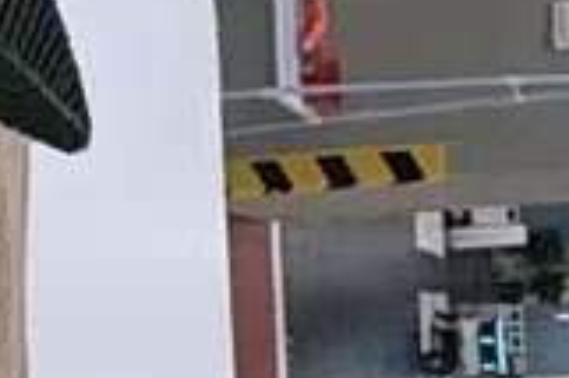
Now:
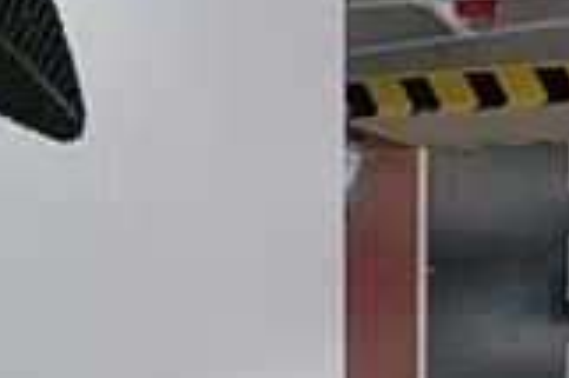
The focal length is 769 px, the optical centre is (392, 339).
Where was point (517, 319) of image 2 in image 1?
[376, 376]
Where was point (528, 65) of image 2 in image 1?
[375, 149]
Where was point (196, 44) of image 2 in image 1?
[97, 243]
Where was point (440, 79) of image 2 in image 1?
[291, 163]
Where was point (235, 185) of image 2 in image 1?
[136, 364]
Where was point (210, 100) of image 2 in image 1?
[111, 291]
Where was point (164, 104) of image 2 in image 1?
[71, 307]
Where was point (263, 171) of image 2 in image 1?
[160, 343]
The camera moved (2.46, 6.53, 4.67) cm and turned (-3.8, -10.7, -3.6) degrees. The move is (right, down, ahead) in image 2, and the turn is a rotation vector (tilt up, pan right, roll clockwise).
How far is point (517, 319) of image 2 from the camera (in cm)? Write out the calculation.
In image 1: (376, 376)
Lens distortion: small
Corrected for the turn = (376, 376) rotated by (3.8, 10.7, 3.6) degrees = (520, 328)
Disparity in y = 328 − 319 = 9 px, too small to triangulate
Depth ≈ 486.5 cm
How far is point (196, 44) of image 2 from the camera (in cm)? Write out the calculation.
In image 1: (97, 243)
Lens distortion: small
Corrected for the turn = (97, 243) rotated by (3.8, 10.7, 3.6) degrees = (258, 184)
Disparity in y = 184 − 44 = 140 px
Pixels from centre = 184 − 339 = -155 px
Depth = (focal length × move down − pixels from centre × move ahead) / disparity = (769 × 6.53 − (-155) × 4.67) / 140 = (5021.57 − (-723.85)) / 140 = 5745.42 / 140 = 41.0 cm
